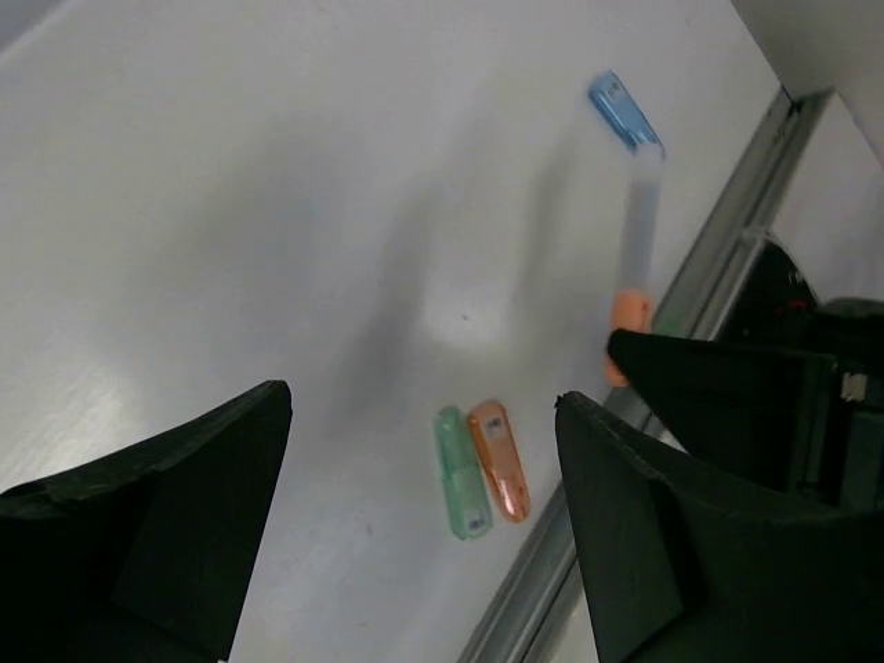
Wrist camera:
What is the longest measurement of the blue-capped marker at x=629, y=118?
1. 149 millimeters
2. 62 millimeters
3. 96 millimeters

2

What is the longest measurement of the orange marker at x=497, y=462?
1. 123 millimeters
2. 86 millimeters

2

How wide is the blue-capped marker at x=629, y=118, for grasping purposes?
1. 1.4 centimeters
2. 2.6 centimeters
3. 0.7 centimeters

2

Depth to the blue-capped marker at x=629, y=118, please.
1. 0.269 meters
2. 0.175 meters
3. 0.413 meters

3

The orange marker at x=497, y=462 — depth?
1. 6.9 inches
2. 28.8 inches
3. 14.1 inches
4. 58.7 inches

3

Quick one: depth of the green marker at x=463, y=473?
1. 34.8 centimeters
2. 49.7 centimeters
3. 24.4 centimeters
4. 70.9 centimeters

1

